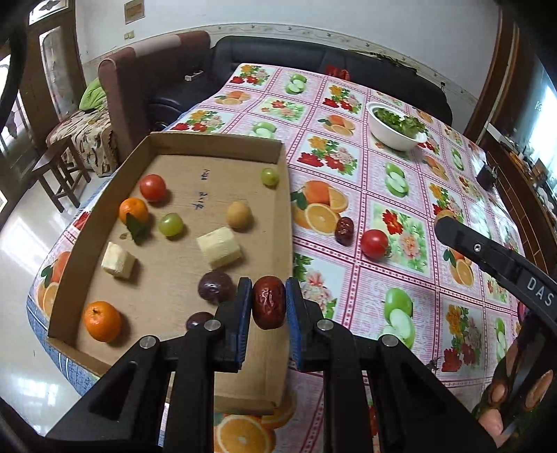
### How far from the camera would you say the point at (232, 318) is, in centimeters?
about 9 cm

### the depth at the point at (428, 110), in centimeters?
about 102 cm

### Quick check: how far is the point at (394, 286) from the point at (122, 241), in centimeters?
about 31 cm

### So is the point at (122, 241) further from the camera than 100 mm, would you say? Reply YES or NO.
YES

